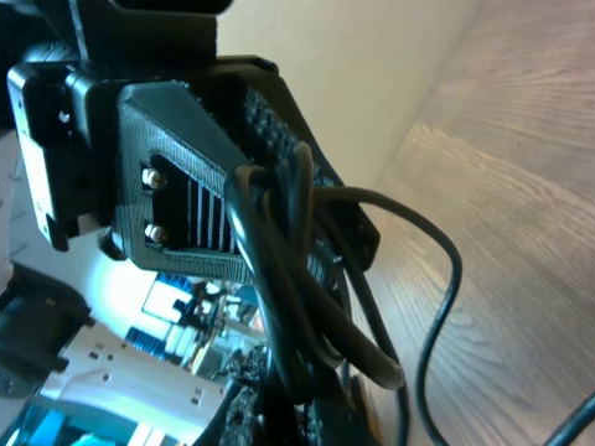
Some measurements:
[INFO] the surface at (205, 347) camera distance: 269 cm
[INFO] the surface at (44, 354) camera distance: 35 cm
[INFO] the surface at (453, 169) camera distance: 62 cm
[INFO] the surface at (222, 71) camera distance: 15 cm
[INFO] the surface at (119, 195) camera distance: 14 cm
[INFO] the surface at (290, 76) camera distance: 85 cm
[INFO] depth of the surface at (579, 34): 47 cm
